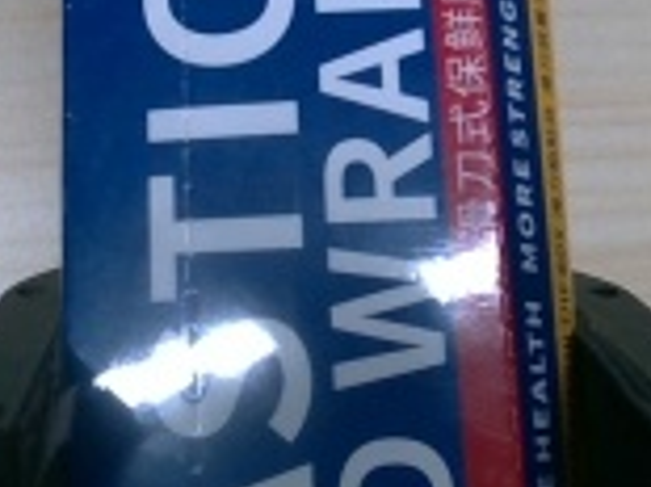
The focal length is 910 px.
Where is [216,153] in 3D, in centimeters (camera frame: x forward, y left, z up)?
(8.5, 1.0, 0.8)

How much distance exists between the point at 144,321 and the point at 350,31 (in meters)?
0.034

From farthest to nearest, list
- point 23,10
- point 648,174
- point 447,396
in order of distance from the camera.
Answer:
1. point 648,174
2. point 23,10
3. point 447,396

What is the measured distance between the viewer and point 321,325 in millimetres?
82

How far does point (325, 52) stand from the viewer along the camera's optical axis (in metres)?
0.088

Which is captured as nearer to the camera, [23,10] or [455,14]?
[455,14]

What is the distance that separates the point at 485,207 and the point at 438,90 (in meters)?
0.012

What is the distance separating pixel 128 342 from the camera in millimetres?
81

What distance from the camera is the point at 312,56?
0.288 ft

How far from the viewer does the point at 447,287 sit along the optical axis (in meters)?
0.084

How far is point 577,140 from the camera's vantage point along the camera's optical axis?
7.45 inches

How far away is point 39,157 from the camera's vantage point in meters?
0.164

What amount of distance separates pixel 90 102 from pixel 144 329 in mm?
22

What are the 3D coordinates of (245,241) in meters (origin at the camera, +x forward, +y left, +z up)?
(0.084, 0.007, 0.000)

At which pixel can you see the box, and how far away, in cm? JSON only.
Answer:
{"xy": [321, 195], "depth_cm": 8.5}

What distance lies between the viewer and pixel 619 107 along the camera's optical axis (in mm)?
192

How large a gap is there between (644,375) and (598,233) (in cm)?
11.2
